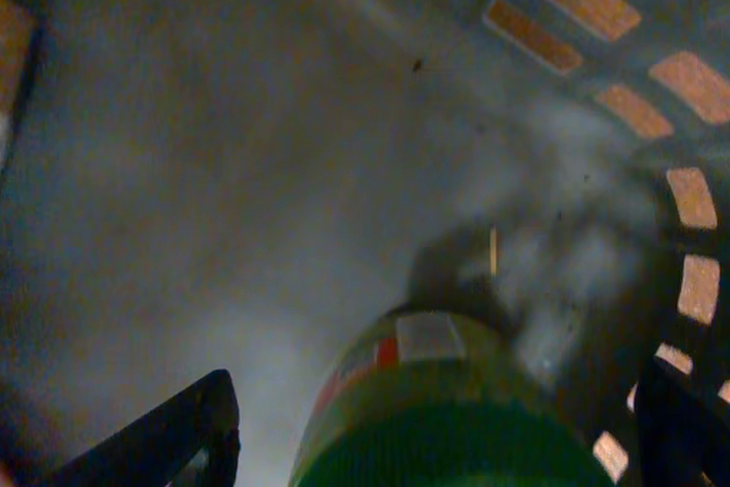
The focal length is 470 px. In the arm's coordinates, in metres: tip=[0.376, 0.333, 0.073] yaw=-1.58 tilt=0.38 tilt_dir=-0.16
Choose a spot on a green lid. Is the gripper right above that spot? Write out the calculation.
Green lid: at (445, 444)
Where the gripper would land: (421, 394)
Gap right in the picture ≈ 0.002 m
Gap up in the picture ≈ 0.003 m
Picture right, in the arm's axes = (cos(yaw), sin(yaw)) = (cos(-1.58), sin(-1.58)) = (-0.009, -1.000)
Picture up, in the arm's axes = (-sin(yaw), cos(yaw)) = (1.000, -0.009)
Move = gap right · picture right + gap up · picture up = 0.002 · (-0.009, -1.000) + 0.003 · (1.000, -0.009) = (0.003, -0.002) m
Goal = tip + move = (0.376, 0.333) + (0.003, -0.002) = (0.379, 0.331) m
Distance to move = √(0.003² + (-0.002)²) = 0.004 m
Lined up (within 0.02 m)? 0.004 < 0.02, so yes
